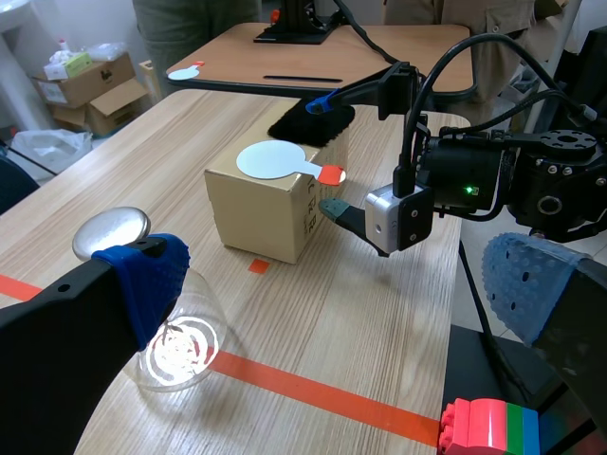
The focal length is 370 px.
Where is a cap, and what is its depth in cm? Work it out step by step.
Position in the image: (119, 225)
Endpoints: (72, 245), (146, 215)
Size in pixels = √((146 − 72)² + (245 − 215)²) = 80 px
Actual size ≈ 4.9 cm
Depth = focal length × actual size ÷ size in pixels = 370 × 4.9 ÷ 80 = 22.7 cm
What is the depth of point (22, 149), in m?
1.70
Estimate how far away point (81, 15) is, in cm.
198.9
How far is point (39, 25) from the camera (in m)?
1.85
